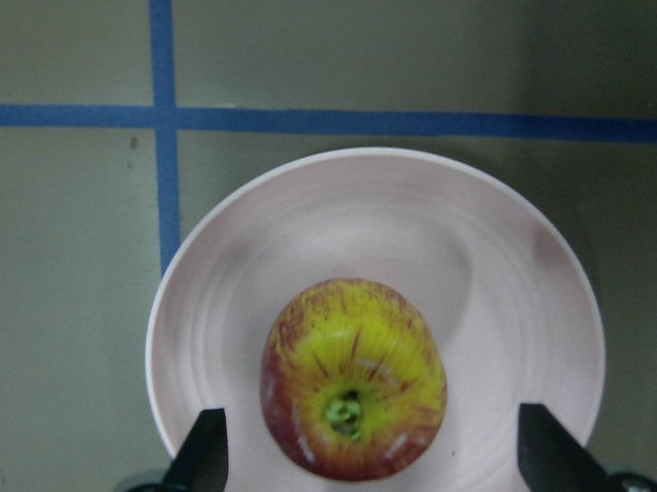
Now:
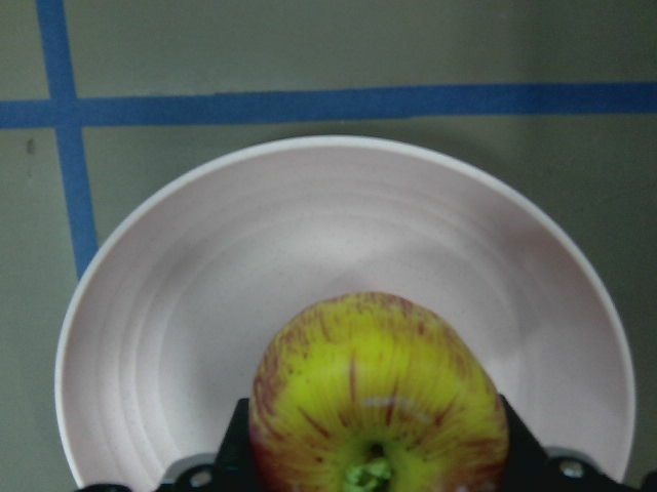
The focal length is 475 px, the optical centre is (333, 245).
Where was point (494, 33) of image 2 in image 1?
[506, 75]
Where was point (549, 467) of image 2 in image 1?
on the gripper
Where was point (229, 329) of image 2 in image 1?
[283, 298]
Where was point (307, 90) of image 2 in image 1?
[360, 110]
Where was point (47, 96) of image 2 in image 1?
[151, 104]
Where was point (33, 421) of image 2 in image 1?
[108, 372]
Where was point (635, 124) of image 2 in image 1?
[612, 150]
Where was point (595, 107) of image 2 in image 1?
[582, 135]
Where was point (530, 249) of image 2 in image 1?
[528, 241]
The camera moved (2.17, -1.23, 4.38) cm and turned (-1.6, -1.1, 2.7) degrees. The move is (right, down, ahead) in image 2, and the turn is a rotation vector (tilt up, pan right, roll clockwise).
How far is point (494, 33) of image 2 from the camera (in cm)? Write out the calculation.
In image 1: (506, 75)
Lens distortion: small
With the camera's turn undone = (506, 75) rotated by (1.6, 1.1, -2.7) degrees = (510, 50)
Disparity in y = 50 - 33 = 17 px
Pixels from centre = 50 - 245 = -195 px
Depth = (focal length * move down - pixels from centre * move ahead) / disparity = (475 * (-1.23) - (-195) * 4.38) / 17 = (-584.25 - (-854.1)) / 17 = 269.85 / 17 = 15.9 cm
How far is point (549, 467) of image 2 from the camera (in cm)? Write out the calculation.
In image 1: it moves with the camera, so can't triangulate
Depth by eye ~ 10.8 cm
